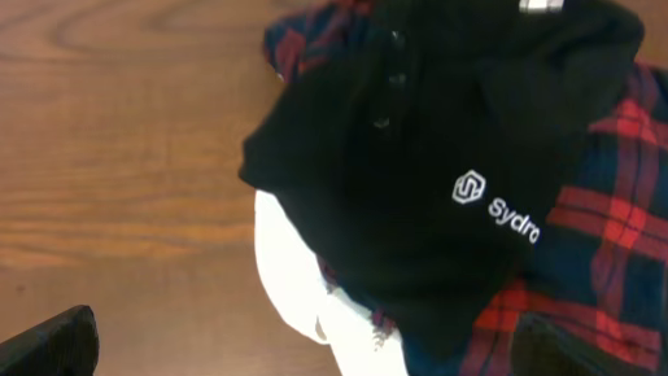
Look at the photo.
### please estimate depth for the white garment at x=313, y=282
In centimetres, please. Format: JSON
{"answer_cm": 32.6}

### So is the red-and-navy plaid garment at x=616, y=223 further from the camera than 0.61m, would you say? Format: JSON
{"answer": false}

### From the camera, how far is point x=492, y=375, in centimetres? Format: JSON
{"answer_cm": 25.3}

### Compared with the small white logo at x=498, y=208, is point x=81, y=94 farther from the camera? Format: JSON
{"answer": true}

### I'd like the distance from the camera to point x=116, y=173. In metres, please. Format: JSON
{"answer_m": 0.376}

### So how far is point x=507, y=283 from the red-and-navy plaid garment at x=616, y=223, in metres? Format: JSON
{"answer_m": 0.082}

